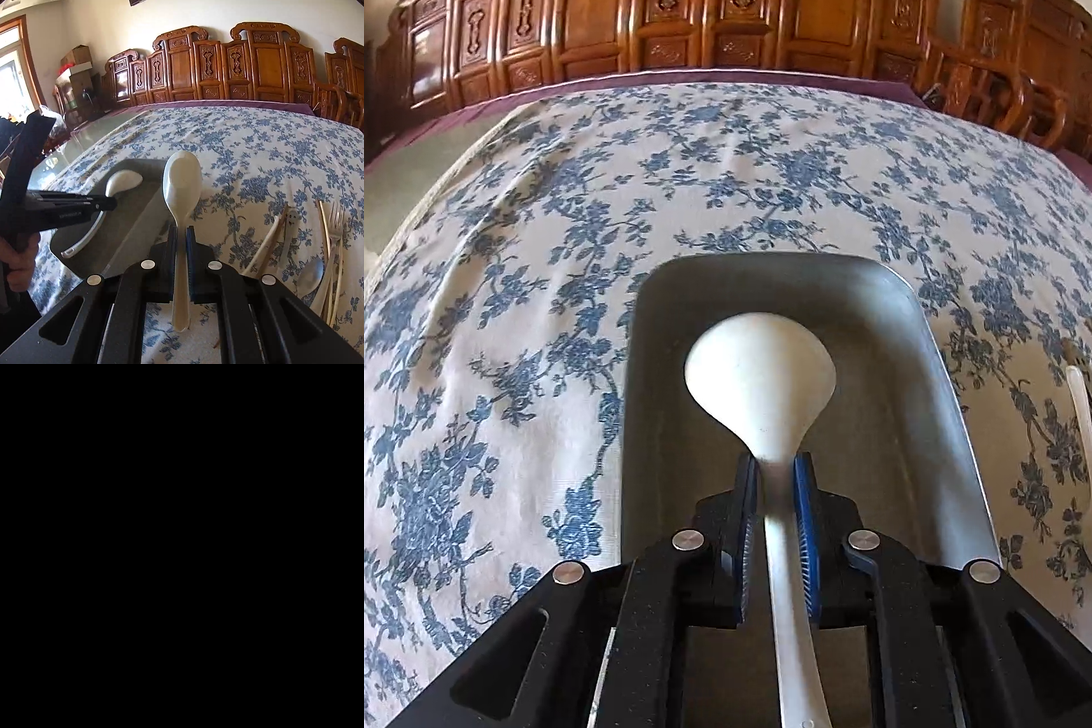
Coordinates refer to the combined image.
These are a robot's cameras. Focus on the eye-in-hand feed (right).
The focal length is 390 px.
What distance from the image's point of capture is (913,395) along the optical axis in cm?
16.3

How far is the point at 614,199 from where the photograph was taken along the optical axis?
288 millimetres

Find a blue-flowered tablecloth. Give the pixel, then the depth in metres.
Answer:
(522, 290), 0.236 metres

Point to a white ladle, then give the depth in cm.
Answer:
[759,372], 12.3 cm

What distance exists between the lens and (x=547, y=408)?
18.9cm

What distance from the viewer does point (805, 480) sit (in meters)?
0.101

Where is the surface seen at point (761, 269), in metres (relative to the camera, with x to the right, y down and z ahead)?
(0.015, -0.043, 0.176)

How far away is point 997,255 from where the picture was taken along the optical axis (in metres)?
0.268

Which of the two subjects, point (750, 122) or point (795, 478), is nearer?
point (795, 478)

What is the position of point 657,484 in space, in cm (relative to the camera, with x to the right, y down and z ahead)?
(-3.1, 5.1, 16.1)

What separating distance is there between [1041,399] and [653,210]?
0.305m

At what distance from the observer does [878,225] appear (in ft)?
0.904

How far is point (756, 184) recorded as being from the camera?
0.992 ft

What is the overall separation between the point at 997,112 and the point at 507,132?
37.24 inches

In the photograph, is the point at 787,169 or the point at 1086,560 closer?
the point at 1086,560

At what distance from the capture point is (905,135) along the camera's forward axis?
0.403 metres

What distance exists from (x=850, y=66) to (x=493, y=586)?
1.345 m

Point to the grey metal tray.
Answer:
[937, 369]

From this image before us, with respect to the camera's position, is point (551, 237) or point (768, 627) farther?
point (551, 237)

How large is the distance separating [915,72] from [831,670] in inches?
54.76
